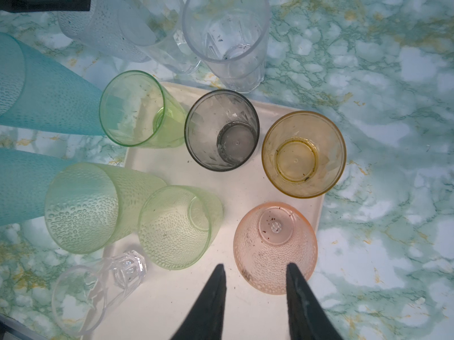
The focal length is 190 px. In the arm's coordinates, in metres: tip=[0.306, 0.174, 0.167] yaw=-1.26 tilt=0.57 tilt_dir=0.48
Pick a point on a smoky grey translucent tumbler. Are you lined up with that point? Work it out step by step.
Smoky grey translucent tumbler: at (221, 125)
Spot straight below the gripper: (265, 219)
Offset right in the picture ≈ -0.055 m
Offset up in the picture ≈ 0.112 m
Picture right, in the arm's axes = (cos(yaw), sin(yaw)) = (cos(-1.26), sin(-1.26)) = (0.306, -0.952)
Picture up, in the arm's axes = (-sin(yaw), cos(yaw)) = (0.952, 0.306)
Move = offset right × picture right + offset up × picture up = -0.055 × (0.306, -0.952) + 0.112 × (0.952, 0.306) = (0.090, 0.087) m
Goal = tip + move = (0.306, 0.174) + (0.090, 0.087) = (0.396, 0.261) m
Distance to move = √(0.090² + 0.087²) = 0.125 m
Lined up (within 0.02 m)? 0.125 ≥ 0.02, so no
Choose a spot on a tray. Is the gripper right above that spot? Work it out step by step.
Tray: at (149, 315)
Spot straight below the gripper: (265, 219)
Offset right in the picture ≈ -0.160 m
Offset up in the picture ≈ -0.125 m
Picture right, in the arm's axes = (cos(yaw), sin(yaw)) = (cos(-1.26), sin(-1.26)) = (0.306, -0.952)
Picture up, in the arm's axes = (-sin(yaw), cos(yaw)) = (0.952, 0.306)
Move = offset right × picture right + offset up × picture up = -0.160 × (0.306, -0.952) + (-0.125) × (0.952, 0.306) = (-0.168, 0.114) m
Goal = tip + move = (0.306, 0.174) + (-0.168, 0.114) = (0.138, 0.288) m
Distance to move = √((-0.168)² + 0.114²) = 0.203 m
Lined up (within 0.02 m)? 0.203 ≥ 0.02, so no
